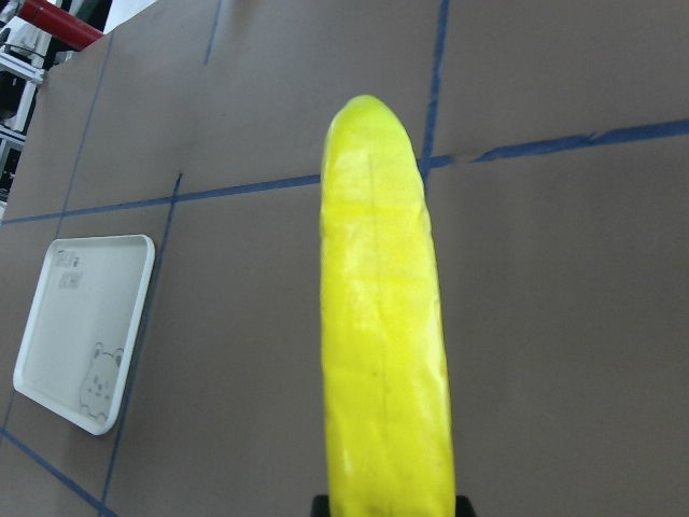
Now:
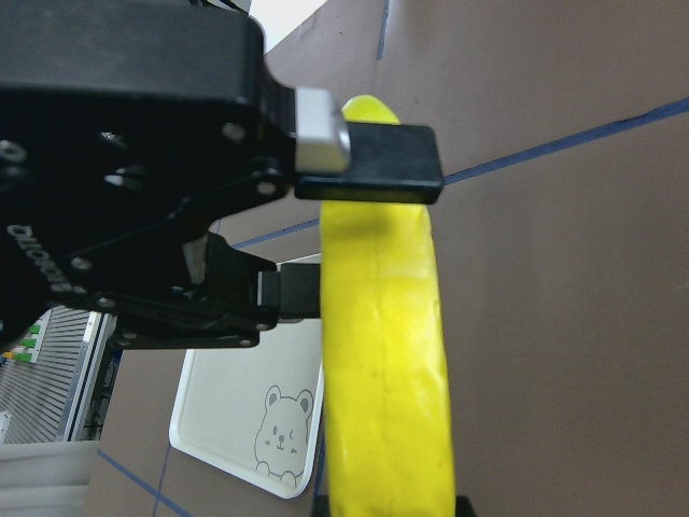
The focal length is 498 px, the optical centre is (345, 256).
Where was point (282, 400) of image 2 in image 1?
[103, 355]
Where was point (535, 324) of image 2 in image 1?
[263, 314]
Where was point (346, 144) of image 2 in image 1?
moved
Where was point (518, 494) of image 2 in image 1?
[235, 431]
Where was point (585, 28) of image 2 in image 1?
[328, 90]
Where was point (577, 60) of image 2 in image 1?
[319, 115]
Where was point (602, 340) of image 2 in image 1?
[293, 330]
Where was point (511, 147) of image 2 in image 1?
[273, 174]
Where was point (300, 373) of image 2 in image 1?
[118, 334]
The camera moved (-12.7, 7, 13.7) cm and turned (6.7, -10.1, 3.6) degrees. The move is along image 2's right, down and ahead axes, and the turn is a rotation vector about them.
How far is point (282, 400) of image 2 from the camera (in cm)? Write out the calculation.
Same point in image 1: (103, 355)
Lens distortion: small
Without the rotation = (103, 355) rotated by (-6.7, 10.1, -3.6) degrees = (206, 421)
Shift in x = 206 − 282 = -76 px
Pixels from centre = 206 − 345 = -139 px
Depth = (focal length × move right − pixels from centre × move ahead) ÷ shift = (498 × (-12.7) − (-139) × 13.7) ÷ (-76) = (-6324.6 − (-1904.3)) ÷ (-76) = -4420.3 ÷ (-76) = 58.2 cm
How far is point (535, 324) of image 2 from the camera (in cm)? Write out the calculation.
Same point in image 1: (263, 314)
Lens distortion: small
Without the rotation = (263, 314) rotated by (-6.7, 10.1, -3.6) degrees = (356, 375)
Shift in x = 356 − 535 = -179 px
Pixels from centre = 356 − 345 = 11 px
Depth = (focal length × move right − pixels from centre × move ahead) ÷ shift = (498 × (-12.7) − 11 × 13.7) ÷ (-179) = (-6324.6 − 150.7) ÷ (-179) = -6475.3 ÷ (-179) = 36.2 cm
